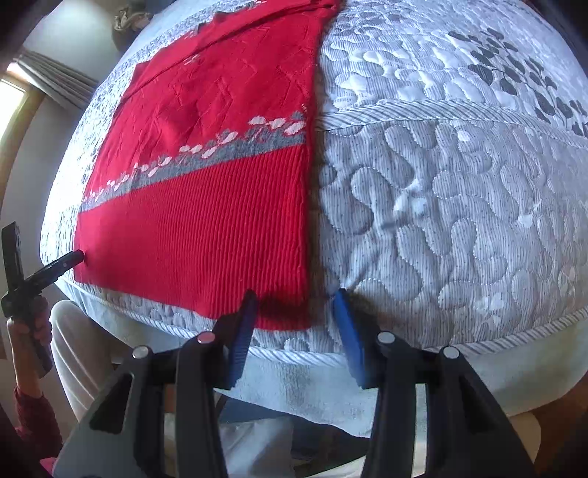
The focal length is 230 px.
Input: From where the camera stands, is the spot at x=273, y=409 or the spot at x=236, y=57 closer?
Output: the spot at x=273, y=409
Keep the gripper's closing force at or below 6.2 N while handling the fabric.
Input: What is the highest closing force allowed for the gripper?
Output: The highest closing force allowed is 6.2 N.
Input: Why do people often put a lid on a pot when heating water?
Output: A lid keeps heat in, so the water boils sooner.
Input: closer one? the spot at x=211, y=262 / the spot at x=189, y=382
Output: the spot at x=189, y=382
Input: the depth at the point at x=221, y=166?
Output: 15.8 cm
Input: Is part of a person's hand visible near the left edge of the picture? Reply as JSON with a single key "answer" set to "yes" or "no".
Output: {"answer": "yes"}
Input: What is the distance between the camera and the spot at x=313, y=395?
Output: 12.6 cm
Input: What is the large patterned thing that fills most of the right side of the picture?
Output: A quilted bedspread
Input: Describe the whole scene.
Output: A red piece of fabric with a grey band and pale leaf-like shapes is laid out on a light grey quilted cover. Two black gripper fingers reach in from the bottom of the view. At the left, a hand holds another black tool whose tip is at the edge of the red fabric.
